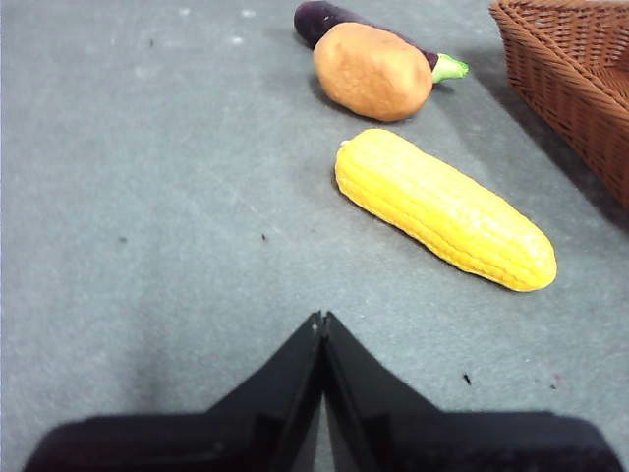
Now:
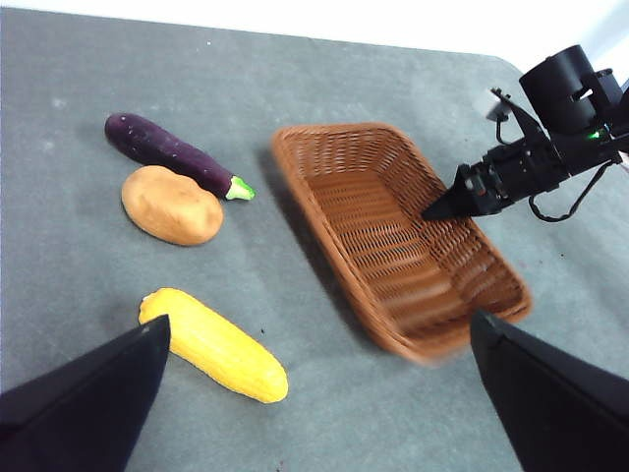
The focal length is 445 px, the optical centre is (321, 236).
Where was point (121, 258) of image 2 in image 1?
[310, 127]
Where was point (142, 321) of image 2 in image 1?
[338, 169]
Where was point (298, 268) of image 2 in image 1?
[533, 158]
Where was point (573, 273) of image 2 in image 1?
out of view
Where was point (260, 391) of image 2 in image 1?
[514, 266]
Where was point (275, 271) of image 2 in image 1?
[502, 158]
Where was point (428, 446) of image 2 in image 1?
out of view
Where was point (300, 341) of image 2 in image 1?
[554, 233]
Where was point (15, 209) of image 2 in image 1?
[202, 81]
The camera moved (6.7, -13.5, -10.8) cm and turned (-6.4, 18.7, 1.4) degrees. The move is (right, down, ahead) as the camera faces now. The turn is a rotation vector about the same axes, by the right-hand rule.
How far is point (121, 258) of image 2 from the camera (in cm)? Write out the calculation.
In image 1: (310, 127)
Lens distortion: small
With the camera's turn undone = (310, 127) rotated by (6.4, -18.7, -1.4) degrees = (151, 65)
Shift in y = 65 - 258 = -193 px
Pixels from centre = 65 - 236 = -171 px
Depth = (focal length * move down - pixels from centre * move ahead) / shift = (445 * (-13.5) - (-171) * (-10.8)) / (-193) = (-6007.5 - 1846.8) / (-193) = -7854.3 / (-193) = 40.7 cm
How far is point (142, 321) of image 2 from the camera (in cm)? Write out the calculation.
In image 1: (338, 169)
Lens distortion: small
With the camera's turn undone = (338, 169) rotated by (6.4, -18.7, -1.4) degrees = (185, 114)
Shift in y = 114 - 321 = -207 px
Pixels from centre = 114 - 236 = -122 px
Depth = (focal length * move down - pixels from centre * move ahead) / shift = (445 * (-13.5) - (-122) * (-10.8)) / (-207) = (-6007.5 - 1317.6) / (-207) = -7325.1 / (-207) = 35.4 cm
